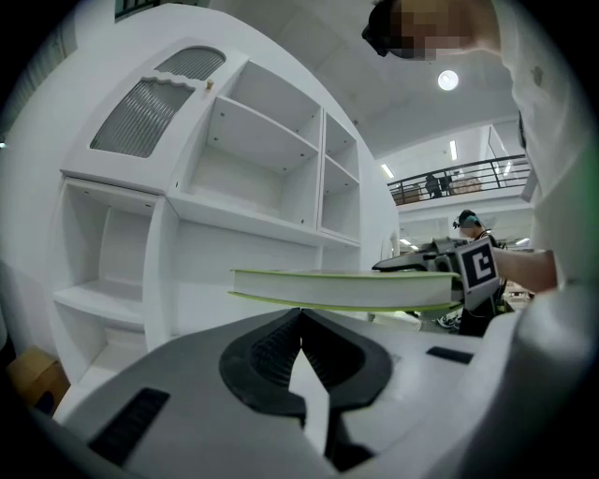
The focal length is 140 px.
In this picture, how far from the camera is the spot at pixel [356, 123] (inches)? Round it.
The depth is 143 inches.

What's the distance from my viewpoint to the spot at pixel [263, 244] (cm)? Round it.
60 centimetres from the camera.

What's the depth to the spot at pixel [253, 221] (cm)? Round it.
Around 36 centimetres.

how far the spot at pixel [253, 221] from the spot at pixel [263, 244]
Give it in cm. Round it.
The distance is about 25 centimetres.

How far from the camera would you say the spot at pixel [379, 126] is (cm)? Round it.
I'd say 347 centimetres.

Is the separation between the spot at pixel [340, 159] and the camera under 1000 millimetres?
yes

